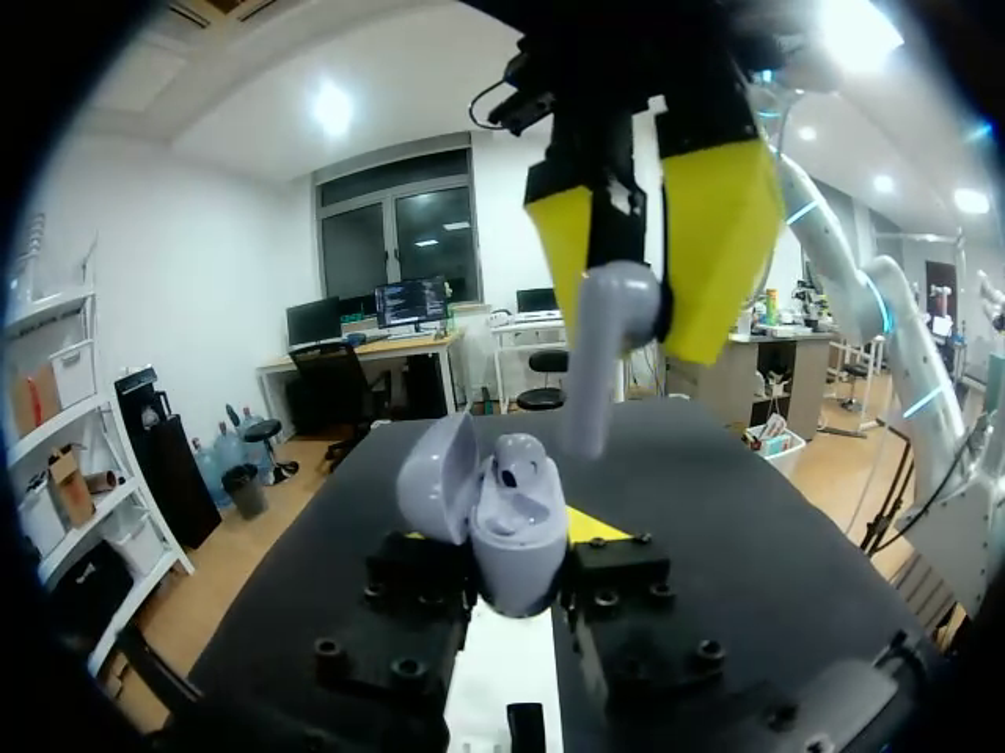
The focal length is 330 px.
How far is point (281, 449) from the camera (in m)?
2.202
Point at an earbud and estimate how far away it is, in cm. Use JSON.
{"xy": [522, 455], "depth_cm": 9.2}
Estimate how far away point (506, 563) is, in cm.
7.8
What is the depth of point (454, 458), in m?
0.085
